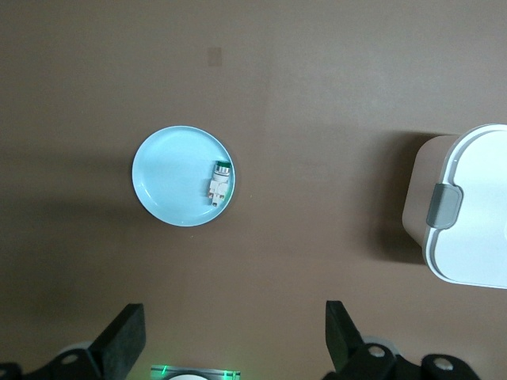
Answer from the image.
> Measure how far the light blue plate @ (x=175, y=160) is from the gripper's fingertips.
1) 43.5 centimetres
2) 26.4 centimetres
1
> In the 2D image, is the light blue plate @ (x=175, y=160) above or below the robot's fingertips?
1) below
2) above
2
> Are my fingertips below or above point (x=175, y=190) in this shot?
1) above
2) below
2
